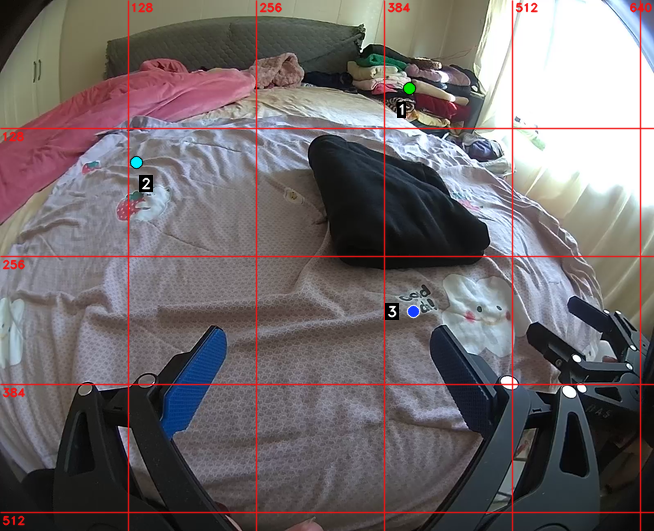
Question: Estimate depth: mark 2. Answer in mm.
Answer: Estimated at 349 mm.

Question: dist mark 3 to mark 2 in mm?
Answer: The distance is about 510 mm.

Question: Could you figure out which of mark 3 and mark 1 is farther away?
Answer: Mark 1 lies farther out.

